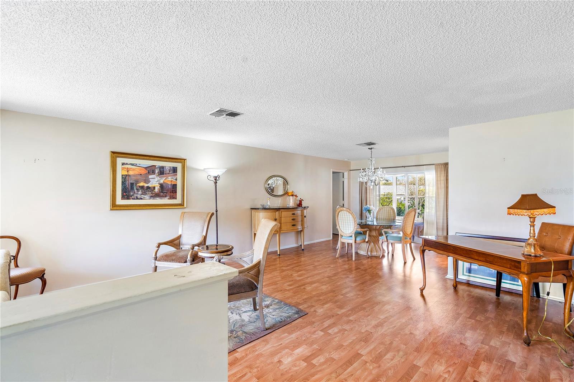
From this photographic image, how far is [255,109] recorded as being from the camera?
123 inches

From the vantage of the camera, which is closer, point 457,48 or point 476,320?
point 457,48

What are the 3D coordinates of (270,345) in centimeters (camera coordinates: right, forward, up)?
(-14, 221, -129)

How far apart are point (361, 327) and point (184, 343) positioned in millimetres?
2008

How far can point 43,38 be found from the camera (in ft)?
5.54

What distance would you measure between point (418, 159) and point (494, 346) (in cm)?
531

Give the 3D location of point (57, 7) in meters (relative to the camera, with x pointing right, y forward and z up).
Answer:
(-1.22, 1.42, 0.98)

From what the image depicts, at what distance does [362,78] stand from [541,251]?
228 cm

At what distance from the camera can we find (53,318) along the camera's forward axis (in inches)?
26.6

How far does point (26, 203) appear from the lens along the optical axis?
3.19 meters

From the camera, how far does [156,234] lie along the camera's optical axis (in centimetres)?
417

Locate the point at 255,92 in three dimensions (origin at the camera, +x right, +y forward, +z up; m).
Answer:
(-0.31, 2.61, 0.97)

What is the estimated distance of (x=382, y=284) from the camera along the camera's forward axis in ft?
12.1

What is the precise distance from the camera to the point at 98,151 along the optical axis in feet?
12.0

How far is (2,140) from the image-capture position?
3059 millimetres

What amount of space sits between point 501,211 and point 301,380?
3.43 meters

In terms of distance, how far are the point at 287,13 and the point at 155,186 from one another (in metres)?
3.51

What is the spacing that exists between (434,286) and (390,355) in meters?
1.95

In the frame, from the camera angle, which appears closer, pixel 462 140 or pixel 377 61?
pixel 377 61

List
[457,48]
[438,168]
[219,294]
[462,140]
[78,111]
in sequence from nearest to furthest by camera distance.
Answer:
[219,294]
[457,48]
[78,111]
[462,140]
[438,168]

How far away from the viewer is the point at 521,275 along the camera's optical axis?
2279mm

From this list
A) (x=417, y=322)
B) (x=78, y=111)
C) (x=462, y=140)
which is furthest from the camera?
(x=462, y=140)

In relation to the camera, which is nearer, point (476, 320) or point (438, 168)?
point (476, 320)
